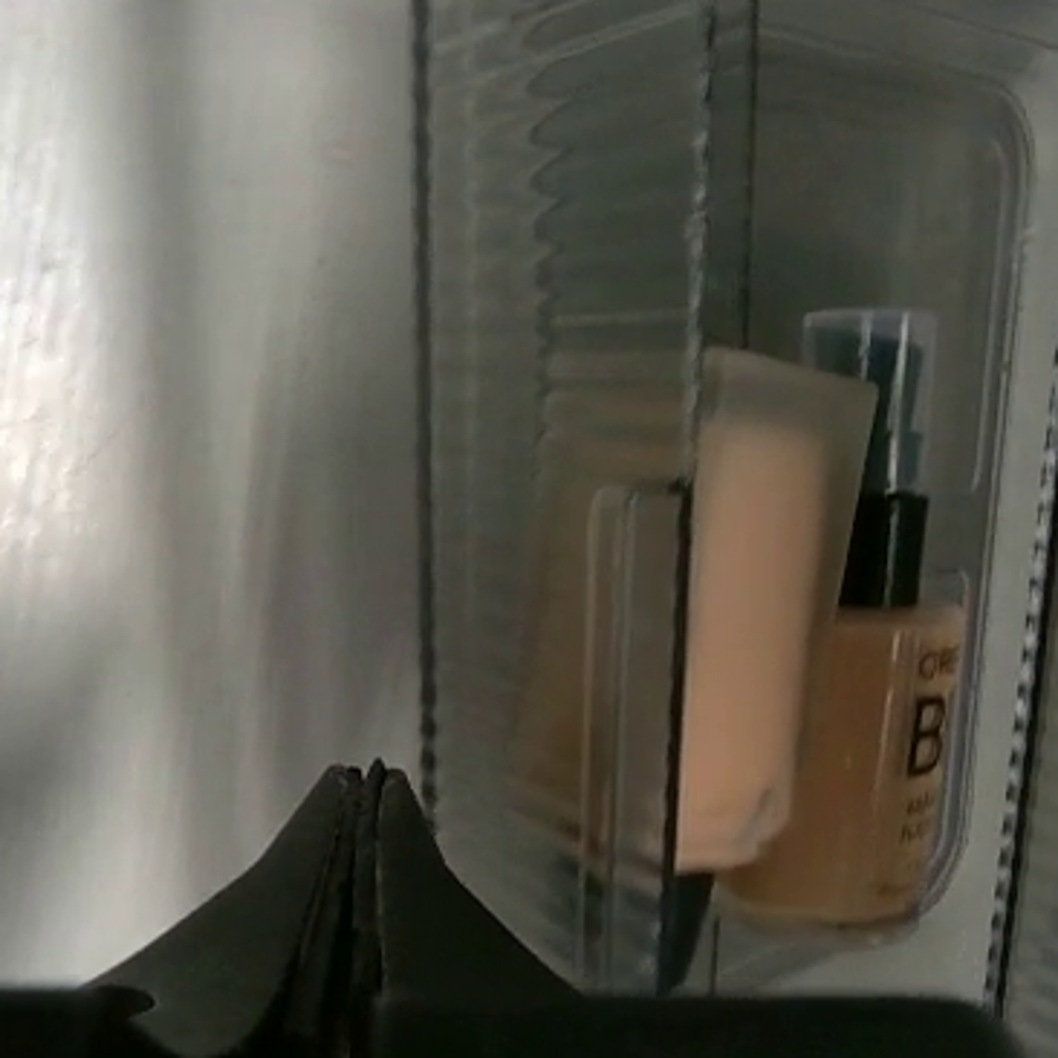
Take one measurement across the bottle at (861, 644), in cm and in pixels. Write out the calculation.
True span ~ 9.3 cm
Endpoints: (821, 920), (910, 311)
Span in pixels = sqrt((910 - 821)**2 + (920 - 311)**2) = 615 px
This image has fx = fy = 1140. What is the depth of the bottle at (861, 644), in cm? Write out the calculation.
Depth = focal length * true span / span in pixels = 1140 * 9.3 / 615 = 17.2 cm
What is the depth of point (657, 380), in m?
0.119
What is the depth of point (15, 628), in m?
0.186
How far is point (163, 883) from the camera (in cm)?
21.1
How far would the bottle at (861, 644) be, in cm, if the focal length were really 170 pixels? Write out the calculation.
Depth = focal length * true span / span in pixels = 170 * 9.3 / 615 = 2.6 cm
